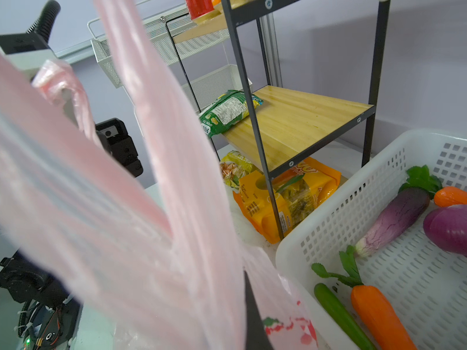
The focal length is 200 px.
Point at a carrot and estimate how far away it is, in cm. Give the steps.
Position in the image: (372, 306)
Endpoints: (369, 329), (394, 311)
Size in the image = √((394 - 369)² + (329 - 311)²) = 31 px
Real size ≈ 3.5 cm
Depth = focal length · real size / size in the image = 200 · 3.5 / 31 = 22.6 cm
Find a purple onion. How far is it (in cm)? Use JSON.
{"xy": [460, 226], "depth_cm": 24.5}
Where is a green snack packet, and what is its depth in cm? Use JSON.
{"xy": [228, 111], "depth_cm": 39.7}
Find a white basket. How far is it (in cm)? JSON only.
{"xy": [450, 294], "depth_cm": 24.5}
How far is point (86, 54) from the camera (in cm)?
49.9
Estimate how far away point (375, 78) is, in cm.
28.0
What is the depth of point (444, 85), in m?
0.318
